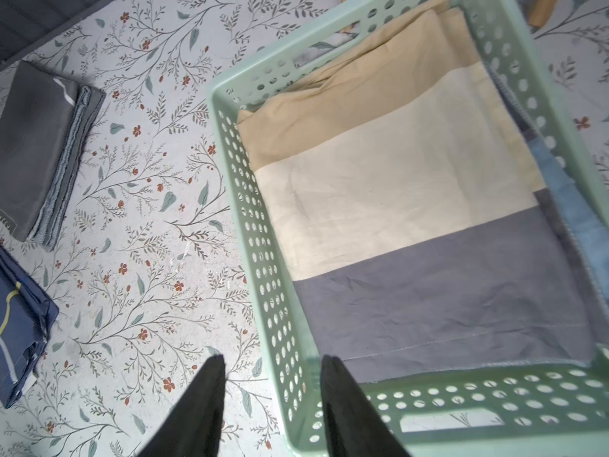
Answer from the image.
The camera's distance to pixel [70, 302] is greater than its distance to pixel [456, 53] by 14.9 cm.
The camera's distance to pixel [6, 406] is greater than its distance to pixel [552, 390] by 15.6 cm.
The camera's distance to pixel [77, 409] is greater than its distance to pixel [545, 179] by 16.4 cm.
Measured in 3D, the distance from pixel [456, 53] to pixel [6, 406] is 75.8 cm.
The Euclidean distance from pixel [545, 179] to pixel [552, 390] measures 14.9 cm.
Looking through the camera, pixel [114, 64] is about 40.1 cm away.
